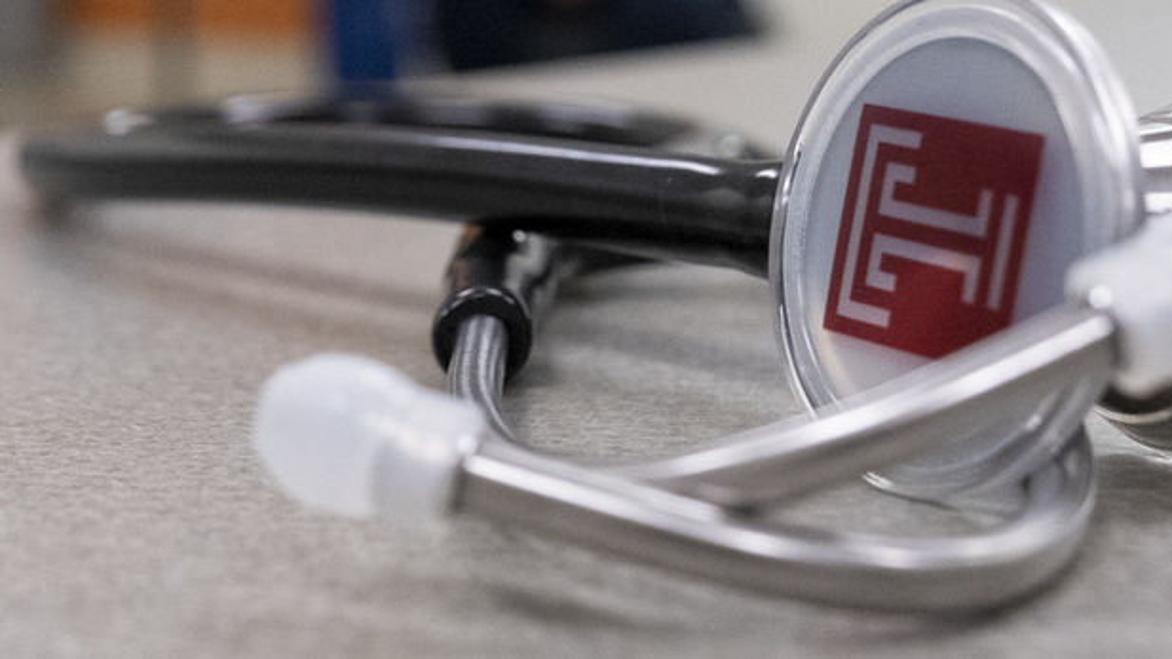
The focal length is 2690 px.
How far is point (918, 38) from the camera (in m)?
0.267
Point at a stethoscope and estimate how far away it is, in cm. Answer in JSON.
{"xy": [876, 268], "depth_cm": 27.0}
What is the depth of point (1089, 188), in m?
0.245
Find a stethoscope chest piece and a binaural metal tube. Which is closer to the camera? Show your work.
Stethoscope chest piece: pixel (1011, 217), depth ~ 25.5 cm
Binaural metal tube: pixel (789, 547), depth ~ 22.6 cm
Depths: 22.6 < 25.5
Closer: binaural metal tube
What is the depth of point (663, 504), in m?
0.230
